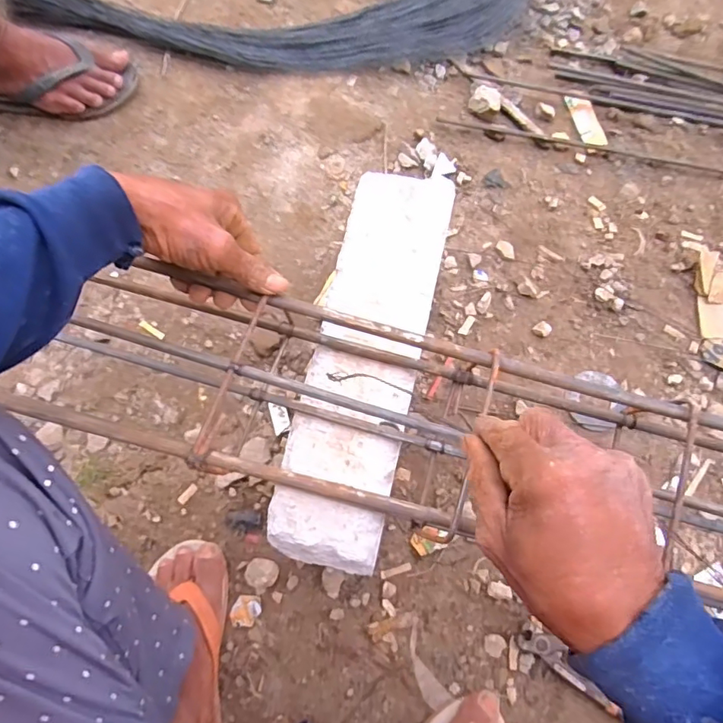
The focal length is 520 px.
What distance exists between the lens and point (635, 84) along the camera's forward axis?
781 millimetres

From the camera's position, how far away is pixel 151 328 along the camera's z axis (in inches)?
27.11

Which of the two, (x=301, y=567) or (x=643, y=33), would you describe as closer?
(x=301, y=567)

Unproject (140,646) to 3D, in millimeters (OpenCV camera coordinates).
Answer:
(-173, 223, 422)

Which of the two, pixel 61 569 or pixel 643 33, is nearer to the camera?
pixel 61 569

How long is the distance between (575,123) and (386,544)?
0.67 m

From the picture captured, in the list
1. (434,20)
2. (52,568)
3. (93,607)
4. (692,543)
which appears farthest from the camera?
(434,20)

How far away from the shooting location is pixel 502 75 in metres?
0.79

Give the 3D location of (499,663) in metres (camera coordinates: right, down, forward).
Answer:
(0.150, 0.326, 0.566)

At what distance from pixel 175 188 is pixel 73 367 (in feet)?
1.45

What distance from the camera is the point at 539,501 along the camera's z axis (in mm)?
240

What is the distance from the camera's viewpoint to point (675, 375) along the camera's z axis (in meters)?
0.64

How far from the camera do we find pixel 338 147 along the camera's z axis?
0.74 m

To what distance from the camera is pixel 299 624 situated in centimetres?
58.9

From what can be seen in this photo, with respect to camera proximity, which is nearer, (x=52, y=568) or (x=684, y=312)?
(x=52, y=568)

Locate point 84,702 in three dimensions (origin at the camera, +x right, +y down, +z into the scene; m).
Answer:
(-0.165, 0.203, 0.325)

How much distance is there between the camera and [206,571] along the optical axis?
58.0 cm

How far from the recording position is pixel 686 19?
0.82 m

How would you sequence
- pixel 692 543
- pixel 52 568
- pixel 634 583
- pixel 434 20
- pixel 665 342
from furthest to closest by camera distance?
pixel 434 20, pixel 665 342, pixel 692 543, pixel 52 568, pixel 634 583

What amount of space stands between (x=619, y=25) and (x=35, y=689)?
108.3 centimetres

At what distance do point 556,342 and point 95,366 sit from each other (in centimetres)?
59.6

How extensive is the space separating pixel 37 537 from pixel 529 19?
0.96 metres

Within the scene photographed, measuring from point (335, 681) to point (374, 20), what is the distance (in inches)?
35.68
